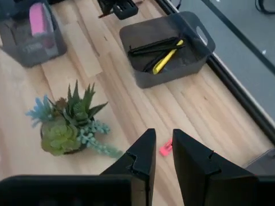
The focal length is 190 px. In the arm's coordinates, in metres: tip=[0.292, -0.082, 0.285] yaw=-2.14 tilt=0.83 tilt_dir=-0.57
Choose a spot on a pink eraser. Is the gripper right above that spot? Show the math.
Pink eraser: pixel (165, 148)
Going straight down, the gripper lands at: (153, 180)
Error right in the image ≈ 0.026 m
Error up in the image ≈ 0.064 m
Image right, in the arm's axes = (cos(yaw), sin(yaw)) = (cos(-2.14), sin(-2.14)) = (-0.539, -0.842)
Image up, in the arm's axes = (-sin(yaw), cos(yaw)) = (0.842, -0.539)
Move = error right * image right + error up * image up = 0.026 * (-0.539, -0.842) + 0.064 * (0.842, -0.539) = (0.040, -0.056) m
New position = tip + move = (0.292, -0.082) + (0.040, -0.056) = (0.332, -0.138) m
Length of the move = sqrt(0.040^2 + (-0.056)^2) = 0.069 m
Lined up (within 0.02 m)? 0.069 >= 0.02, so no
